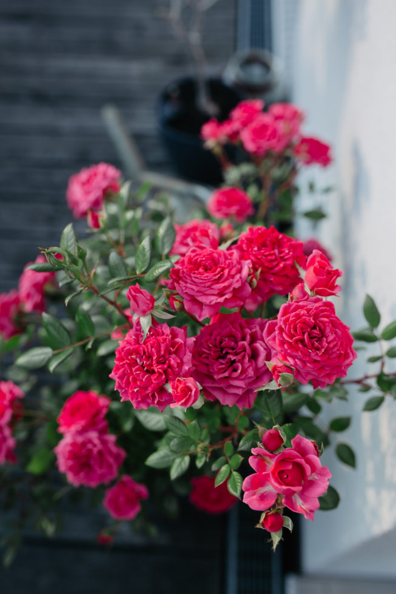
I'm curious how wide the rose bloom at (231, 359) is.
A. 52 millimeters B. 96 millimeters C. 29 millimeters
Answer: A
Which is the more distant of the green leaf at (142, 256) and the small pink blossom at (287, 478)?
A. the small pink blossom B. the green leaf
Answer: B
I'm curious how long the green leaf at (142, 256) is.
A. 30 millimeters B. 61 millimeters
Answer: A
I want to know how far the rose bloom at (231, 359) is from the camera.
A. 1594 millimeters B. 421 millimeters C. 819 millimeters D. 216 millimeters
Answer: B
